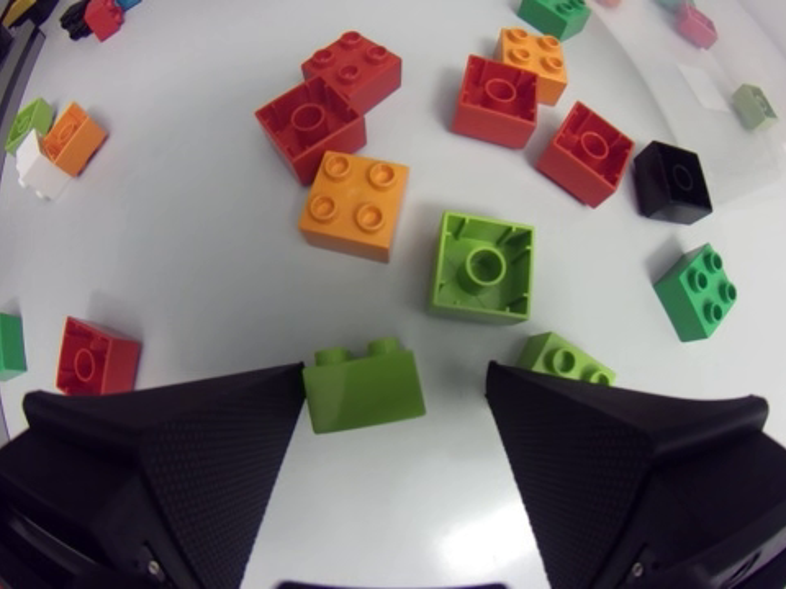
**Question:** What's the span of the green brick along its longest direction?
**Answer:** 0.031 m.

